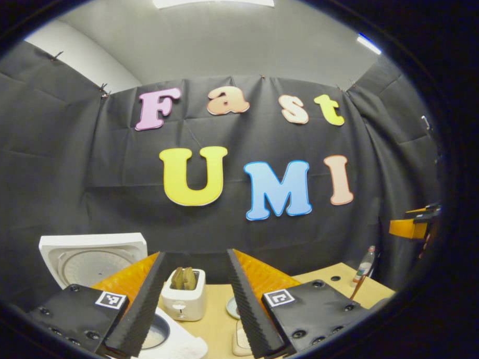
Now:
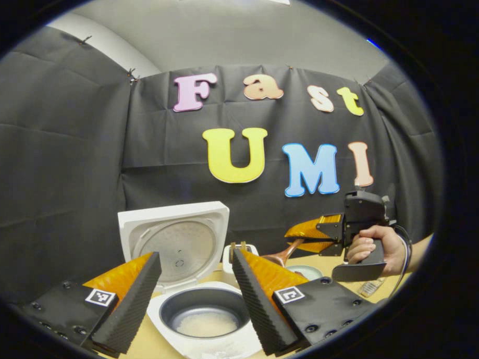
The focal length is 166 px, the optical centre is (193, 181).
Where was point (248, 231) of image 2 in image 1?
[207, 254]
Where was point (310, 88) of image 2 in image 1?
[282, 98]
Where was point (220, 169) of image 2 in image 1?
[176, 191]
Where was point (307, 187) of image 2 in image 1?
[272, 209]
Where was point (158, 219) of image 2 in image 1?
[70, 246]
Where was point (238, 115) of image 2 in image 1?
[199, 133]
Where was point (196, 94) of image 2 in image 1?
[158, 111]
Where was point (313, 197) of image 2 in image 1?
[280, 219]
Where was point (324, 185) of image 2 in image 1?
[294, 206]
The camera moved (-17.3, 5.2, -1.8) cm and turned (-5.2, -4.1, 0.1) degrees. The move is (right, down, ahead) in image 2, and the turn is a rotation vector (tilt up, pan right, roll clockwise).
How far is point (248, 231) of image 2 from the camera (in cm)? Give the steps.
In image 1: (207, 254)
Lens distortion: too large to triangulate
Depth by eye ≈ 82.5 cm
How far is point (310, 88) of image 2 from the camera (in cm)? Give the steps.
In image 1: (282, 98)
Lens distortion: too large to triangulate
Depth by eye ≈ 74.6 cm
